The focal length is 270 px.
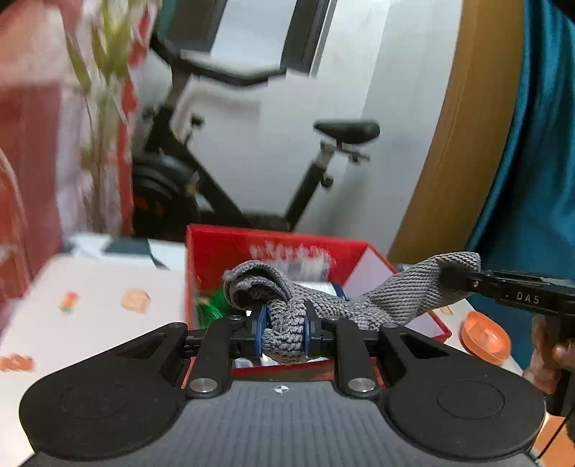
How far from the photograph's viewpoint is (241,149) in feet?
3.738

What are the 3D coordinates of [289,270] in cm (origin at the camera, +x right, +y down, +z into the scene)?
(1.2, 4.4, 43.3)

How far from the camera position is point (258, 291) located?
0.489 ft

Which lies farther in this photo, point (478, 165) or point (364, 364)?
point (478, 165)

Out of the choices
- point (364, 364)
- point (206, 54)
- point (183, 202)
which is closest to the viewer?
point (364, 364)

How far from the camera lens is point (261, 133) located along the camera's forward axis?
1.122m

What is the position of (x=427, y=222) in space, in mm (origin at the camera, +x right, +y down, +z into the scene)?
(459, -66, 765)

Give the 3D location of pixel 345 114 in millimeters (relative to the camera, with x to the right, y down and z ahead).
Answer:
(297, -607, 1142)

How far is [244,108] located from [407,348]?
3.860ft

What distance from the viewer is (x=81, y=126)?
380 millimetres

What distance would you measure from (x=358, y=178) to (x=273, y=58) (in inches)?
28.09

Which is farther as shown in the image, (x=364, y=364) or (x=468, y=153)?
(x=468, y=153)

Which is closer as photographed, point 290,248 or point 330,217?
point 290,248

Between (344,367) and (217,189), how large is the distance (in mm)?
931

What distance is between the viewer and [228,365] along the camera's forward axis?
0.231ft

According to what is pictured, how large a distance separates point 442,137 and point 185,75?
83.1 cm

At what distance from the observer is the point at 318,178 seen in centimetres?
97.4

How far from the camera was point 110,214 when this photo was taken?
0.622 meters

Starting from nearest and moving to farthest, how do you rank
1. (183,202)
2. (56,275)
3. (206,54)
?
(56,275) → (183,202) → (206,54)

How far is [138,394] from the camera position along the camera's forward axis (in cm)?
5.1

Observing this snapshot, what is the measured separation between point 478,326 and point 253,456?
0.627 meters

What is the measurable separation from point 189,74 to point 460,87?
84.4 centimetres

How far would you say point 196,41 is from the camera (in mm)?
961
